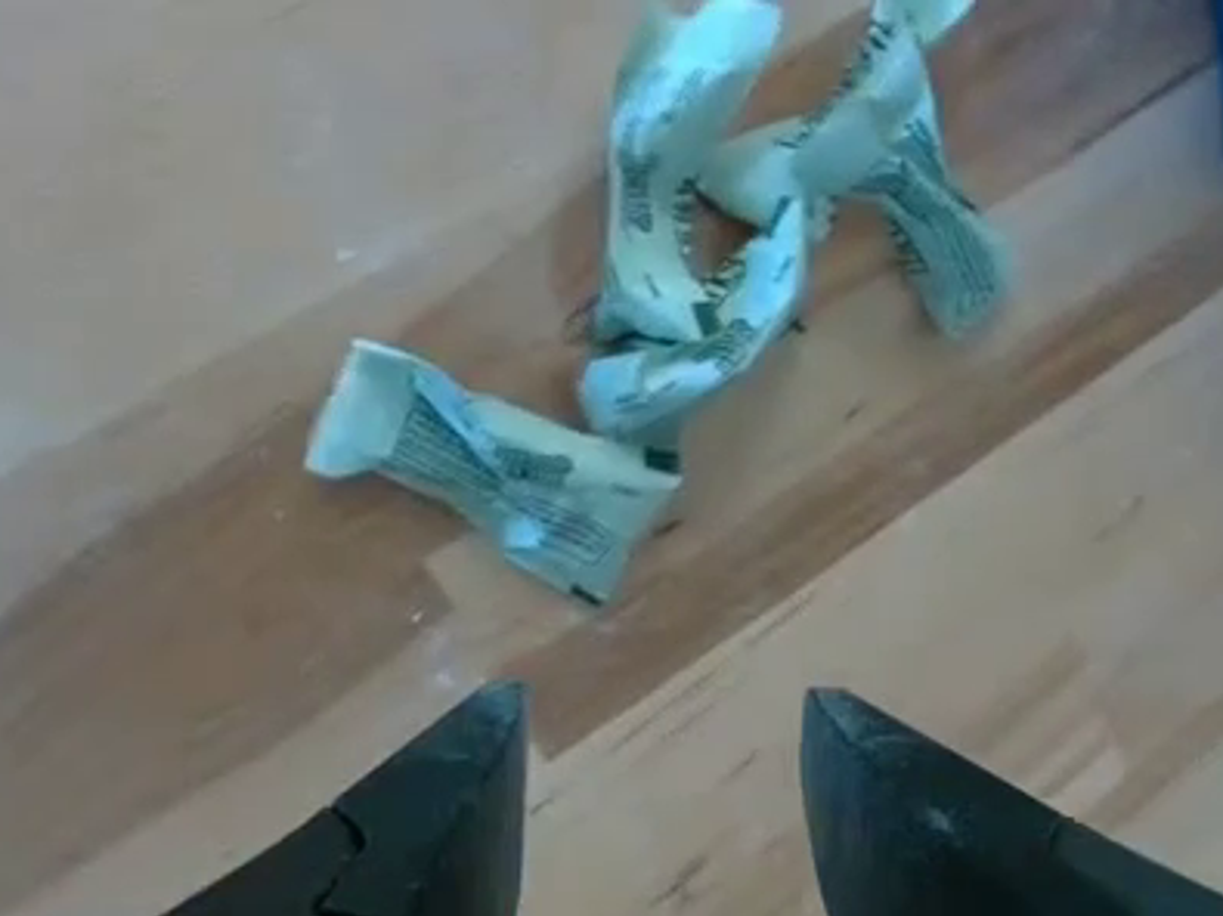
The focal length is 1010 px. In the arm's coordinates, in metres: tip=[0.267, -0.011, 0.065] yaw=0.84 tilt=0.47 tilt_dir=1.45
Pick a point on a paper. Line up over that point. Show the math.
Paper: at (555, 490)
Going straight down, the gripper lands at: (492, 644)
Gap right in the picture ~ 0.007 m
Gap up in the picture ~ 0.027 m
Picture right, in the arm's axes = (cos(yaw), sin(yaw)) = (cos(0.84), sin(0.84)) = (0.667, 0.745)
Picture up, in the arm's axes = (-sin(yaw), cos(yaw)) = (-0.745, 0.667)
Move = gap right * picture right + gap up * picture up = 0.007 * (0.667, 0.745) + 0.027 * (-0.745, 0.667) = (-0.015, 0.023) m
New position = tip + move = (0.267, -0.011) + (-0.015, 0.023) = (0.252, 0.012) m
Distance to move = sqrt((-0.015)**2 + 0.023**2) = 0.027 m
Lined up to begin with (within 0.02 m)? 0.027 >= 0.02, so no
